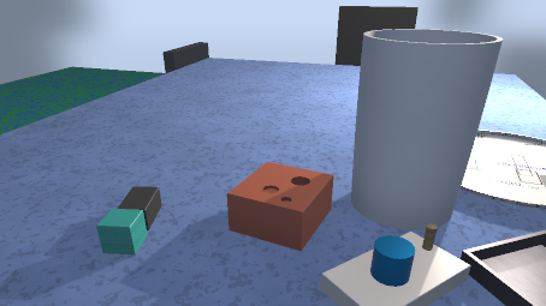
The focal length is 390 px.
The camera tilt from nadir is 67°.
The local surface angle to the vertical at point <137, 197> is 90°.
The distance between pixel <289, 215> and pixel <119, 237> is 6.1 inches.
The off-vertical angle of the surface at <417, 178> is 2°.
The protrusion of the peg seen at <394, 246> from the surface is 1.0 inches.
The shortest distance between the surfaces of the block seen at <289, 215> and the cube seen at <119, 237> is 3.2 inches.
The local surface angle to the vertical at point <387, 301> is 90°.
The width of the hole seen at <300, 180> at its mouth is 0.8 inches.
